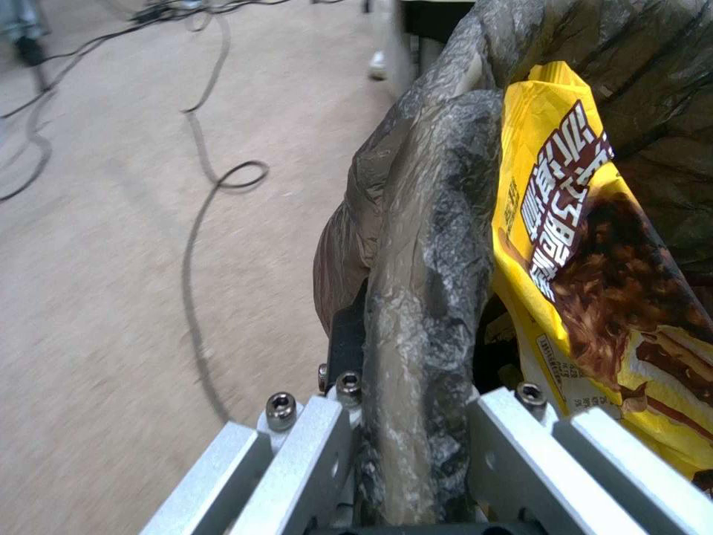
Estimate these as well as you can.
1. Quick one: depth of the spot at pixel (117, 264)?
The z-distance from the camera to the spot at pixel (117, 264) is 78.3cm.
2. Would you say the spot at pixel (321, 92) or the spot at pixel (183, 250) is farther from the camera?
Of the two, the spot at pixel (321, 92) and the spot at pixel (183, 250), the farther is the spot at pixel (321, 92).
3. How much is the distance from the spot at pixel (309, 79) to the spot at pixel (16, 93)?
Straight-line distance, the spot at pixel (309, 79) to the spot at pixel (16, 93): 107.8cm.
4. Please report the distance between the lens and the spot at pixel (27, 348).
Seen from the camera, the spot at pixel (27, 348) lies at a depth of 67.4cm.
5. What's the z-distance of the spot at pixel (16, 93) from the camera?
Along the camera's viewing axis, the spot at pixel (16, 93) is 128.5cm out.
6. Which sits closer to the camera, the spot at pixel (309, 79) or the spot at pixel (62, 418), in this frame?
Looking at the spot at pixel (309, 79) and the spot at pixel (62, 418), the camera sits closer to the spot at pixel (62, 418).
